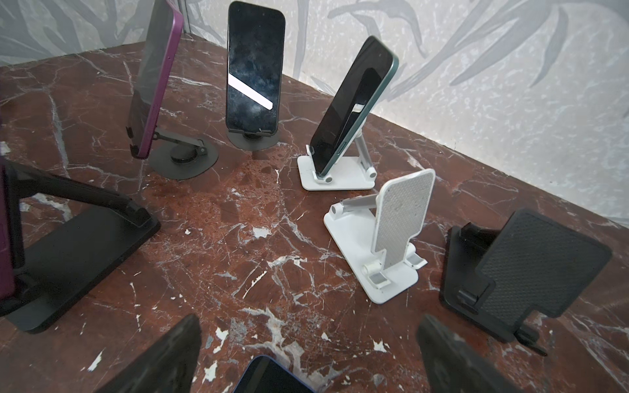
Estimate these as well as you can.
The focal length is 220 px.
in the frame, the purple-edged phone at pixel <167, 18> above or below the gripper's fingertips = above
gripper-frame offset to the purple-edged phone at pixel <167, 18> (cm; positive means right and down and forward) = -12.9, -13.4, +18.3
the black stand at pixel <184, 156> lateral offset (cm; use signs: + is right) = -17.1
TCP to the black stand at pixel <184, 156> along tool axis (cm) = 23.1
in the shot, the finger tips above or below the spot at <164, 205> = below
